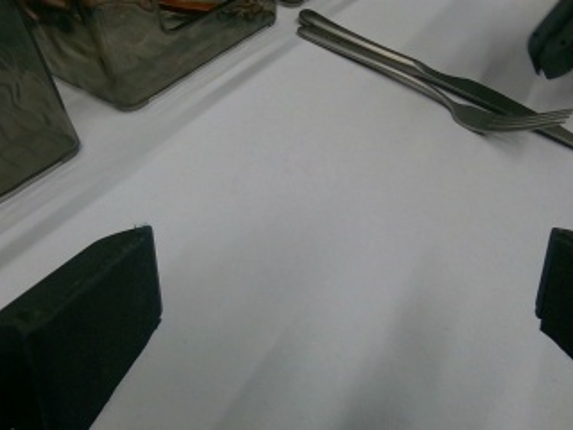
**Point [350, 74] vs point [380, 253], which is nearer the lens?**
Point [380, 253]

**Does point [298, 269] appear closer to the camera than point [493, 86] in this picture?**
Yes

**Please tell me the depth of point [507, 321] as seen from the camera. Give it in cm. Round it.**
15 cm

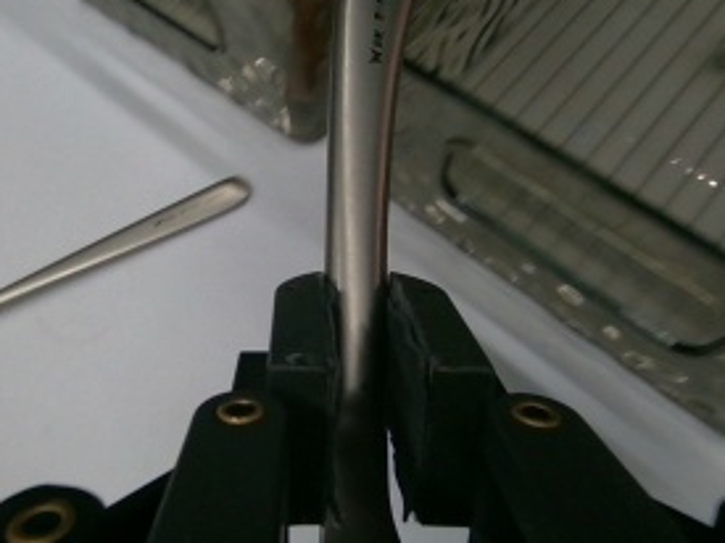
**Point [533, 175] vs point [568, 109], which is nearer the lens?**
Point [533, 175]

**Does point [235, 336] appear closer to the camera than point [454, 494] in this picture?**
No

**Please tell me the depth of point [565, 51] as seen from the camera. Give it in cm. Round it.**
24 cm

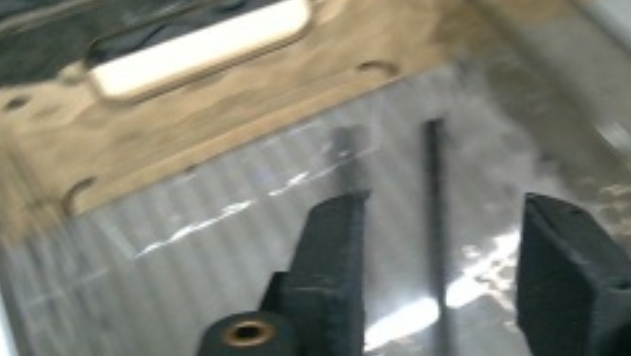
**Point [555, 246] vs point [568, 96], which is nearer the lens?**
Point [555, 246]

**Please tell me the depth of point [281, 101] as seen from the camera. Give it in cm. Round it.**
25 cm

